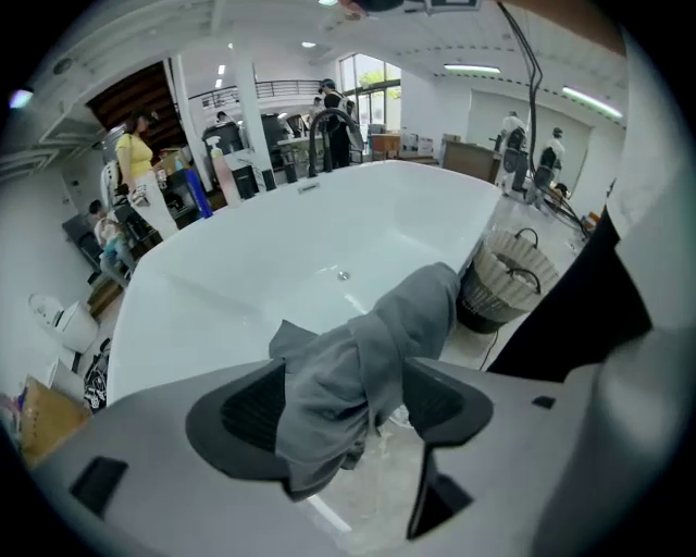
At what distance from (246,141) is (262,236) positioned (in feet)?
9.255

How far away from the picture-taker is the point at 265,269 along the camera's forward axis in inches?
27.26

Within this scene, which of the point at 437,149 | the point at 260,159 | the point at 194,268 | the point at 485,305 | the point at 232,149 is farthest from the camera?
the point at 437,149

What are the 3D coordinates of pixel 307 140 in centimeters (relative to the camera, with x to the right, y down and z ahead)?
(-61.2, -219.3, 213.8)

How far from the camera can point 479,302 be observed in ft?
2.032

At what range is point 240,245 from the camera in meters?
0.579

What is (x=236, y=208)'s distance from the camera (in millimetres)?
515

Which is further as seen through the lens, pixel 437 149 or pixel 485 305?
pixel 437 149

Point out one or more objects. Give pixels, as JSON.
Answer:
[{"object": "cloth", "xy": [349, 381]}]

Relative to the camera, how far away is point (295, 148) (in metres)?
2.259

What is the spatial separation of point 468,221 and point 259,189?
2398 mm

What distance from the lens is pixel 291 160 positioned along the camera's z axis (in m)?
2.583

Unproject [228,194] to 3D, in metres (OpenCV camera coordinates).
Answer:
(-0.416, -0.300, 0.477)

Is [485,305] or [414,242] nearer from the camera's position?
[485,305]

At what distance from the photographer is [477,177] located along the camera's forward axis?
114.8cm

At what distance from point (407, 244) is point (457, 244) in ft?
1.027

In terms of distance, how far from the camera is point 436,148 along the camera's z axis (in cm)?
423.9

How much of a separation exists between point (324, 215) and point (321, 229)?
2.61 inches
